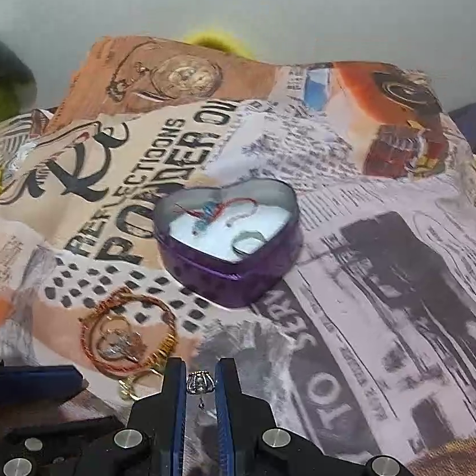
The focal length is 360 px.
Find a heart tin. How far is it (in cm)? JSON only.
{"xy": [228, 271], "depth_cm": 19.5}
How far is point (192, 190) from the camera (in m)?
0.261
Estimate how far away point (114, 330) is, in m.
0.213
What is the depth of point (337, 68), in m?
0.607
